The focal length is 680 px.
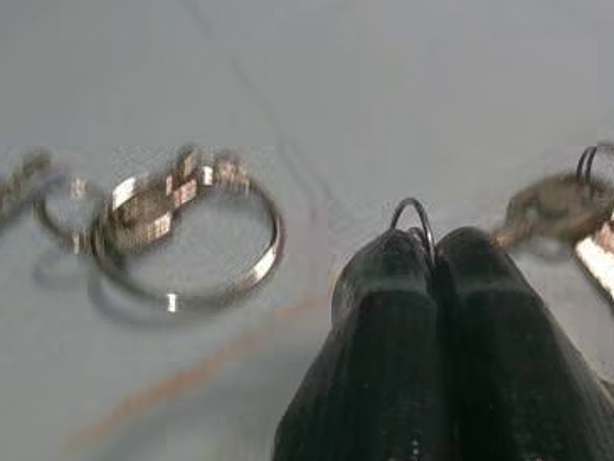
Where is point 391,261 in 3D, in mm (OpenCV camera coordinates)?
(11, 4, 87)

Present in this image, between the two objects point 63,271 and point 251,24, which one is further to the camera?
point 251,24

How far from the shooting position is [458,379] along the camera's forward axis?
2.66 inches

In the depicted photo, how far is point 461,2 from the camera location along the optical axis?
0.786 feet

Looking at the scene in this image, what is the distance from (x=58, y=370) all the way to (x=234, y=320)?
35 millimetres

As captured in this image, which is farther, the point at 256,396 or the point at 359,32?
the point at 359,32

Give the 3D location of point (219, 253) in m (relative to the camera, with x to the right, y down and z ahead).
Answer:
(-0.019, 0.005, 0.154)

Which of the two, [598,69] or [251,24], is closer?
[598,69]

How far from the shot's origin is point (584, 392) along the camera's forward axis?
0.065m

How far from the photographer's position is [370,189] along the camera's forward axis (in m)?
0.165

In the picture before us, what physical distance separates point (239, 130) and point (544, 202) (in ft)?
0.280

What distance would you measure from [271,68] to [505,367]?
0.550 ft

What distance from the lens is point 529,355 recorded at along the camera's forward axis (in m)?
0.067

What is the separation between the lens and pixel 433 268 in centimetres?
9.4

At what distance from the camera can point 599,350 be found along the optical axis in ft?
0.400

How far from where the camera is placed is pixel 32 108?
0.214m

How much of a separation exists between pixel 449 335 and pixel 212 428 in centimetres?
6.4

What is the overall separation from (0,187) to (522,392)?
0.498 ft

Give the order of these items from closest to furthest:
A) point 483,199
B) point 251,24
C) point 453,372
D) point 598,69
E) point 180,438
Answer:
point 453,372 < point 180,438 < point 483,199 < point 598,69 < point 251,24

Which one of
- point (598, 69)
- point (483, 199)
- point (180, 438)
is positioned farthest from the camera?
point (598, 69)

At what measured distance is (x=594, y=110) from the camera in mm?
178

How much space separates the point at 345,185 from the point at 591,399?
108mm

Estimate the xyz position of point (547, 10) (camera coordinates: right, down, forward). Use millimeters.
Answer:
(82, -75, 226)
